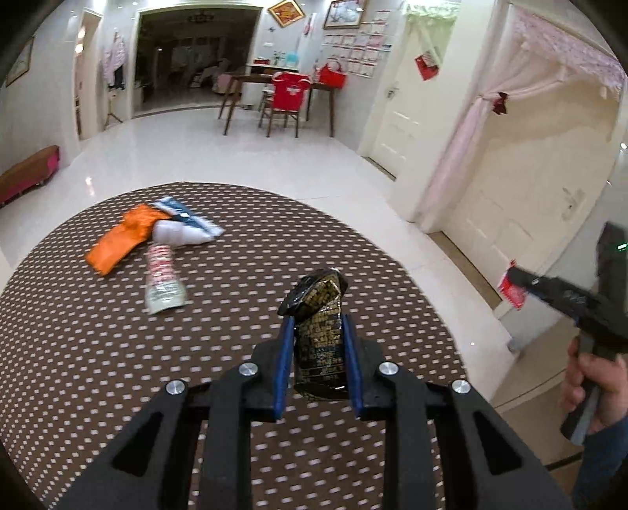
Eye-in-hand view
need distance point <467, 119> to the orange packet at <121, 239>
In centimeters, please. Roughly is fine. -> 175 cm
Please determine whether the pink curtain at <470, 137> is closer to the camera than the orange packet at <121, 239>. Answer yes or no. -> no
How much distance separates the camera from point <422, 162> (centimeters)? Roughly is fine. -> 154 cm
